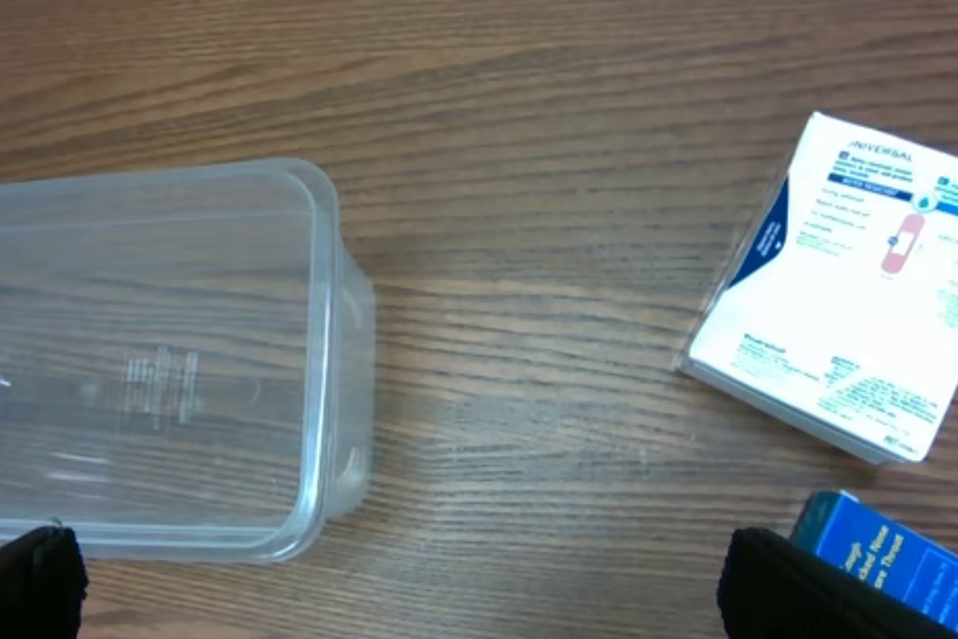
(1) How much reach is still needed along the approach axis to get level with the white printed box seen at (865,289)?
Solution: 5.8 in
(2) Could you estimate how far the container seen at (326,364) is from the fingertips of the gripper?
Solution: 4.9 in
(3) Q: lateral offset of the white printed box from the end effector's fingertips.
Solution: right: 6.5 in
